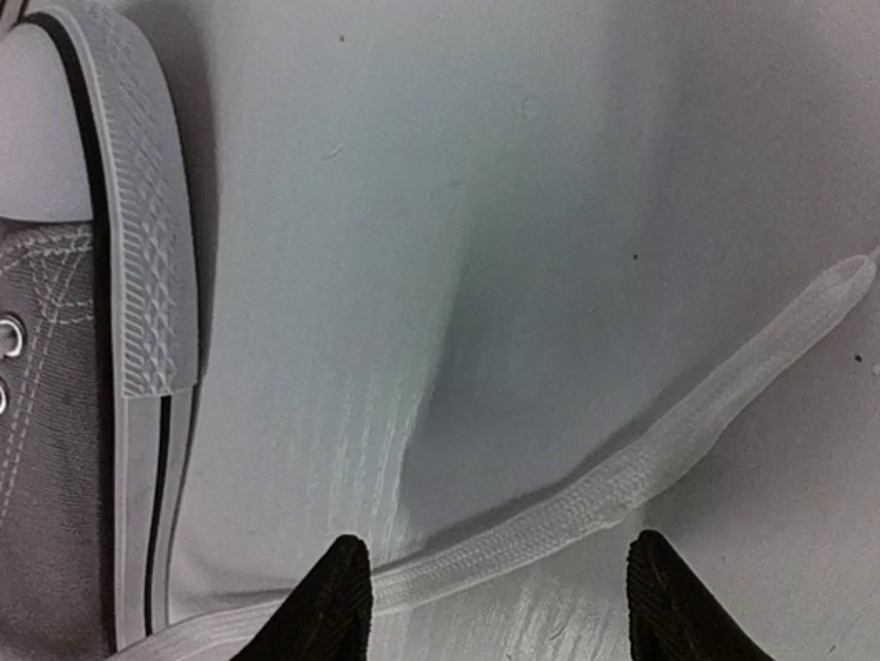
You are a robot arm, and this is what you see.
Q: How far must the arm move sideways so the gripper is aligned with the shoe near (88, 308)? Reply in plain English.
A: From here, 9.0 cm left.
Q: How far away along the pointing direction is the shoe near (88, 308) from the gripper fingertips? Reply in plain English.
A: About 2.5 cm.
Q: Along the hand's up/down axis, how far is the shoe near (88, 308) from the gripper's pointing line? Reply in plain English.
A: Just 3.5 cm up.
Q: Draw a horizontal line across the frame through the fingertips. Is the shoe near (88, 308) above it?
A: Yes.
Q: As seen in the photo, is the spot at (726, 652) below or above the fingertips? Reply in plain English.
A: In the photo, the spot at (726, 652) is below the fingertips.
